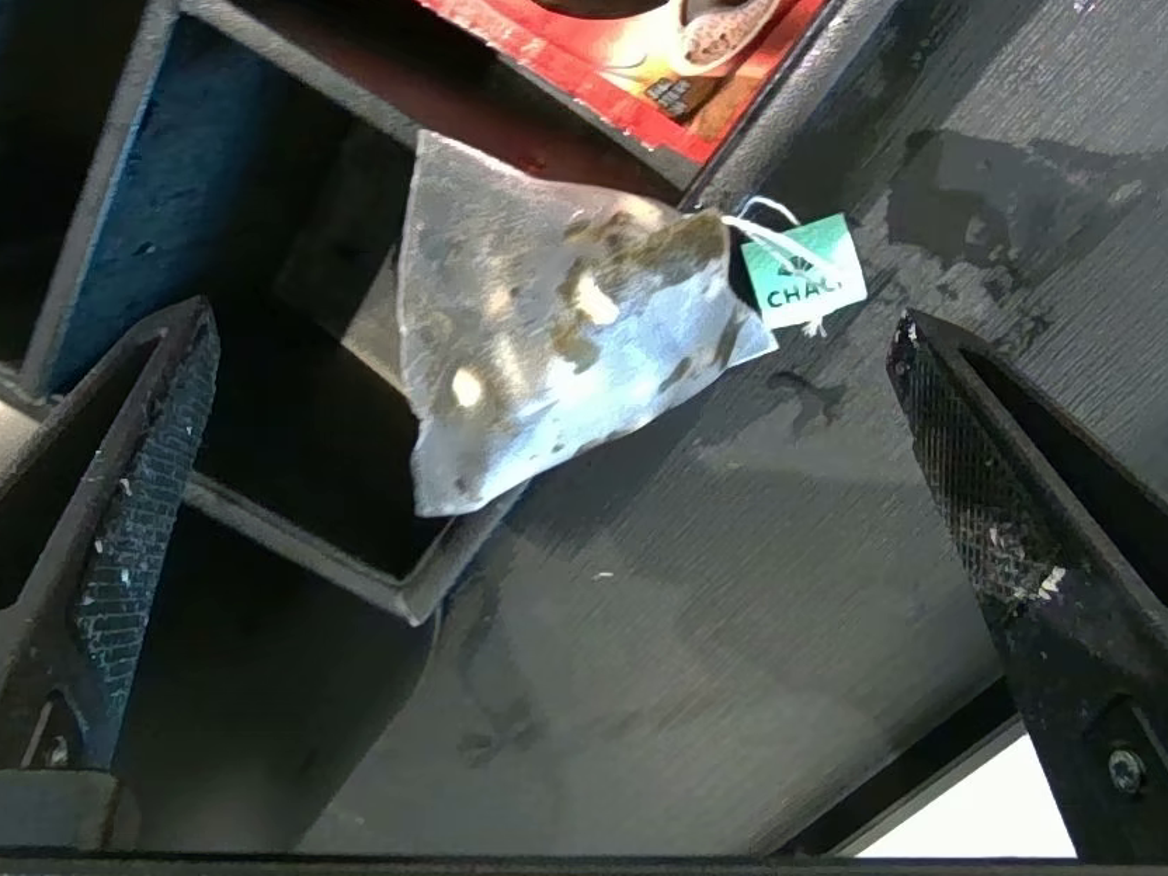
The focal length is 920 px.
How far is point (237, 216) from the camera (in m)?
0.18
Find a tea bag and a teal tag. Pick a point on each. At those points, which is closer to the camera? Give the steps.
Tea bag: pixel (574, 319), depth ≈ 10.5 cm
Teal tag: pixel (806, 288), depth ≈ 18.5 cm
Comparison: 10.5 < 18.5
Answer: tea bag
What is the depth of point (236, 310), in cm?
20.2
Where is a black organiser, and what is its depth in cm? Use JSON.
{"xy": [694, 674], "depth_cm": 23.2}
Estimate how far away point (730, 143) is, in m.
0.13
